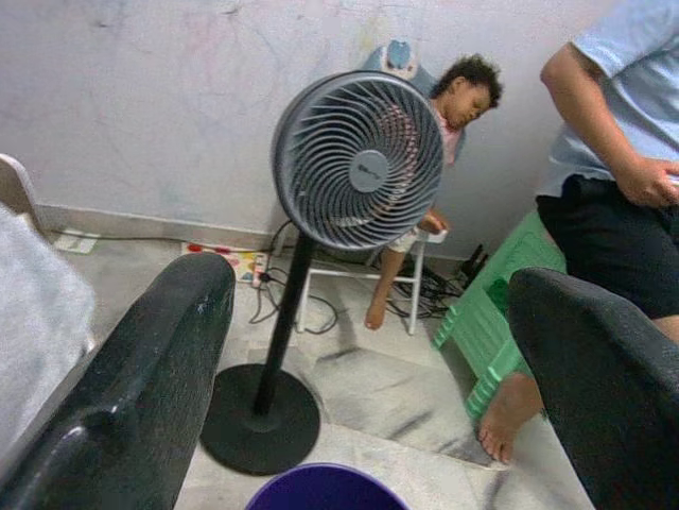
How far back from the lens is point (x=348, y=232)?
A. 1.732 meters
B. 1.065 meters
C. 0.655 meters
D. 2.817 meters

C. 0.655 meters

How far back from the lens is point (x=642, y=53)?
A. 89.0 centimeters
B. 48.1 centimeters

A. 89.0 centimeters

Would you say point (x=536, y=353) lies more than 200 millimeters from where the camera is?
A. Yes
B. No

B. No

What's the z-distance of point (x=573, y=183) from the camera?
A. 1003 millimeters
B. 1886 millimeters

A. 1003 millimeters

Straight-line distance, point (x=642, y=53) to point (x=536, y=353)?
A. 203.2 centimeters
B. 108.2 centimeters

B. 108.2 centimeters

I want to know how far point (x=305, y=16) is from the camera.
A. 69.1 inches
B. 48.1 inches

B. 48.1 inches

